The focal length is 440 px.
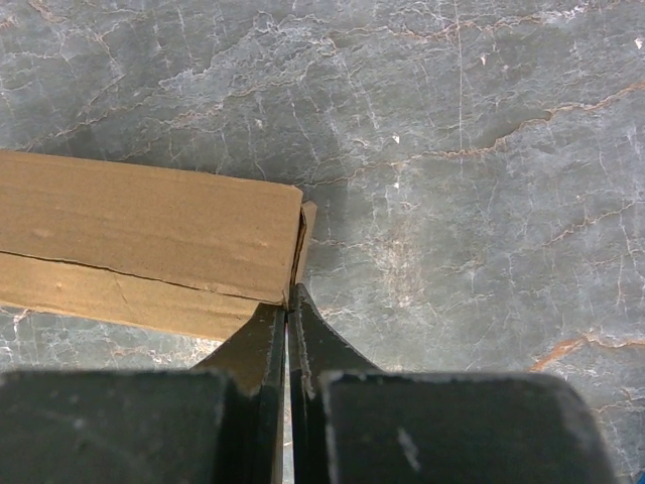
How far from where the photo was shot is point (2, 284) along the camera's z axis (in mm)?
150

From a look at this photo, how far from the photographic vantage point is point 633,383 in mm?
241

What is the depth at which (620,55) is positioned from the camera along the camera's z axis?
0.223 metres

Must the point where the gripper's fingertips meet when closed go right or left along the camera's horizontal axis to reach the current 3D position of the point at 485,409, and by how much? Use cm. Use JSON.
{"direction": "right", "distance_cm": 2.4}

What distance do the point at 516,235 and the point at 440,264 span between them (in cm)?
4.1

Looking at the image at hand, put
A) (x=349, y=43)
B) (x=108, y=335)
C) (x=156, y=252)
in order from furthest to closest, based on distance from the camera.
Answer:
1. (x=108, y=335)
2. (x=349, y=43)
3. (x=156, y=252)

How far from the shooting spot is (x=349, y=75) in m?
0.228

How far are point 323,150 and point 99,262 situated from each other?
0.131 metres

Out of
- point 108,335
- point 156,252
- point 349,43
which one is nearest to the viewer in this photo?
point 156,252

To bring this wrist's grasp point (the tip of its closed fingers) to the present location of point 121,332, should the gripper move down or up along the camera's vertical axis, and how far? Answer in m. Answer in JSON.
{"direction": "down", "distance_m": 0.036}

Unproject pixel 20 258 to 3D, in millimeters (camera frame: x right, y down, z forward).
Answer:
(-107, 6, 146)

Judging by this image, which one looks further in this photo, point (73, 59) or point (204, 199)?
point (73, 59)

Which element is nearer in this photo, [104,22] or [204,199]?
[204,199]

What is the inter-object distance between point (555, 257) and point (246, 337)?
0.645 ft

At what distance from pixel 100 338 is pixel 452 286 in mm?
205

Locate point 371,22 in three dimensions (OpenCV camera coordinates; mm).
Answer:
(25, -112, 225)

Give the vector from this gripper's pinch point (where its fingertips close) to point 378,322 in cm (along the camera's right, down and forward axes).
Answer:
(4.3, 2.7, 9.3)

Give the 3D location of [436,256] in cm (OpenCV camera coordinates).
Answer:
(6.1, 0.8, 23.7)

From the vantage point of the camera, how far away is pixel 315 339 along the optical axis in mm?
94

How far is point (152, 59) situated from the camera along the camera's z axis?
231 mm

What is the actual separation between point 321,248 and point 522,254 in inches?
4.14

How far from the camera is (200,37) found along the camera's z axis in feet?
0.752

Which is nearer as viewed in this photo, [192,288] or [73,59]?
[192,288]

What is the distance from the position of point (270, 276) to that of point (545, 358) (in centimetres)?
18.0

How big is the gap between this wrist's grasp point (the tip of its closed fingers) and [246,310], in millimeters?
16

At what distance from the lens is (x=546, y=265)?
23.5 centimetres

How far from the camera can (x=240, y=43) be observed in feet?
0.750
